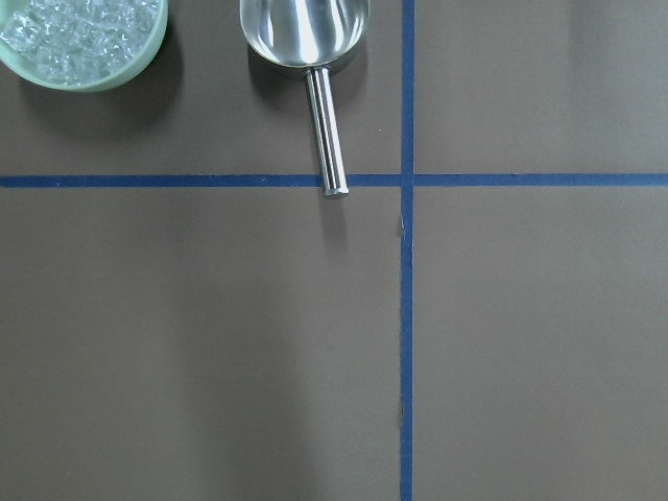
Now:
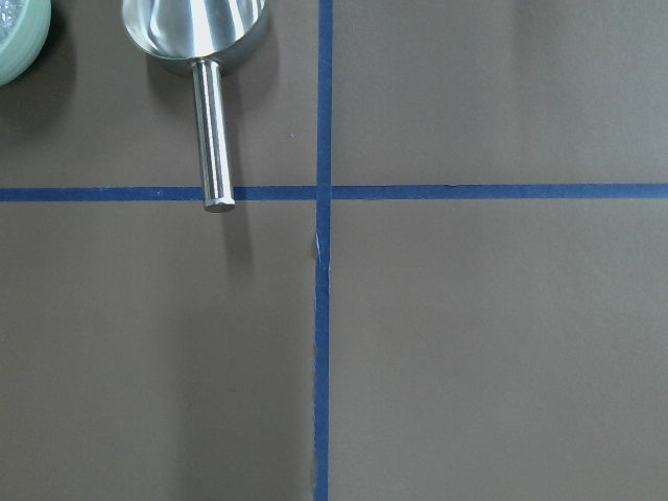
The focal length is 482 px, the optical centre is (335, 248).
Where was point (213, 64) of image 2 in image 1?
[324, 70]
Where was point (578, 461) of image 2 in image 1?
[613, 399]
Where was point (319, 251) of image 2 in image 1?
[404, 230]
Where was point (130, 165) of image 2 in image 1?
[237, 155]
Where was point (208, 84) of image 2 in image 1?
[321, 89]
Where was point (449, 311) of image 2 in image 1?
[512, 280]
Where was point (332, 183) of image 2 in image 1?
[414, 171]
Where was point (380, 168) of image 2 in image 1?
[455, 159]
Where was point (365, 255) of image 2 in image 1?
[443, 233]
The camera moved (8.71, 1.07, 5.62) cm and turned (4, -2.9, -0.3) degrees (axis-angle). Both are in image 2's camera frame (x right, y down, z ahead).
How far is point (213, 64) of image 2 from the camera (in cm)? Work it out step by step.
In image 1: (324, 70)
Lens distortion: small
Corrected for the turn = (324, 70) rotated by (-4, 2.9, 0.3) degrees = (349, 107)
Shift in x = 349 - 213 = 136 px
Pixels from centre = 349 - 335 = 14 px
Depth = (focal length · move right - pixels from centre · move ahead) / shift = (482 · 8.71 - 14 · 5.62) / 136 = (4198.22 - 78.68) / 136 = 4119.54 / 136 = 30.3 cm
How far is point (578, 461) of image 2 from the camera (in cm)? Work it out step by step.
In image 1: (613, 399)
Lens distortion: small
Corrected for the turn = (613, 399) rotated by (-4, 2.9, 0.3) degrees = (653, 444)
Shift in x = 653 - 578 = 75 px
Pixels from centre = 653 - 335 = 318 px
Depth = (focal length · move right - pixels from centre · move ahead) / shift = (482 · 8.71 - 318 · 5.62) / 75 = (4198.22 - 1787.16) / 75 = 2411.06 / 75 = 32.1 cm
